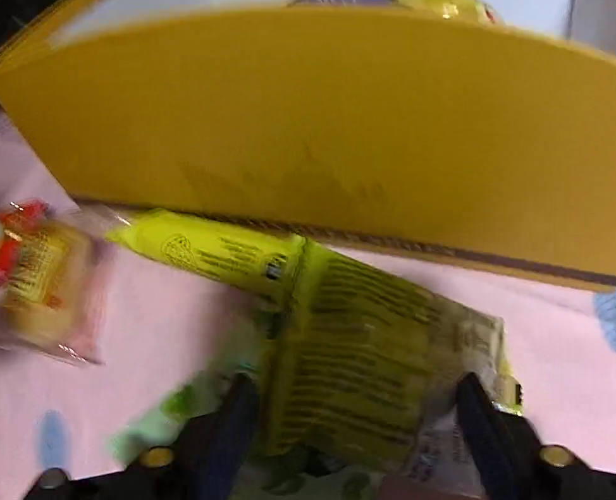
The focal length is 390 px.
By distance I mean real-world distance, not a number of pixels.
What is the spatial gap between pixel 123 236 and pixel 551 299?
22.0 cm

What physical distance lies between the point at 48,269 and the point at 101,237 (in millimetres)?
52

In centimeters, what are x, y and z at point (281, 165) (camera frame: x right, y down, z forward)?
(-1.0, -3.1, 14.2)

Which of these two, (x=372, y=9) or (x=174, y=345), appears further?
(x=174, y=345)

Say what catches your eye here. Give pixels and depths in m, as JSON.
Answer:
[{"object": "long yellow pack", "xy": [210, 248], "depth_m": 0.173}, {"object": "yellow-printed snack bag", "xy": [362, 355], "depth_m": 0.115}]

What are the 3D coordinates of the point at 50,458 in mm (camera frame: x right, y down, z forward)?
(-141, 104, 150)

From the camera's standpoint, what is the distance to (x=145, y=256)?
8.06 inches

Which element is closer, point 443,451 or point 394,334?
point 443,451

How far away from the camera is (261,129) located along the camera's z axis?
128mm

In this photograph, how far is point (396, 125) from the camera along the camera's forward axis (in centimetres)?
11.1

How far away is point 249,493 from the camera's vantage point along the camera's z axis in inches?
4.18

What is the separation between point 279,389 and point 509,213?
4.00 inches

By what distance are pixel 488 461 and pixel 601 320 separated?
12.3 centimetres

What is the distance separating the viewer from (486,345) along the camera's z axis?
0.130m

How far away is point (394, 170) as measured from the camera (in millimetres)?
128

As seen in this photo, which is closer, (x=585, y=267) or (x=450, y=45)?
(x=450, y=45)

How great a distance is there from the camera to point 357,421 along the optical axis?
0.341 ft

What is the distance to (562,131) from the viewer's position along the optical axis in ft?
0.298
